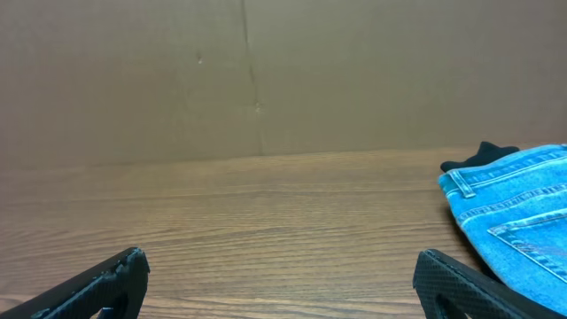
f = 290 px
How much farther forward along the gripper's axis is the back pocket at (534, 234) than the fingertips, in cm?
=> 17.0
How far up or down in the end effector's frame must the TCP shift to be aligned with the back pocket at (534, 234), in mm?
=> down: 126
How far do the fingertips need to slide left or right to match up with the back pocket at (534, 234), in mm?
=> right: 266
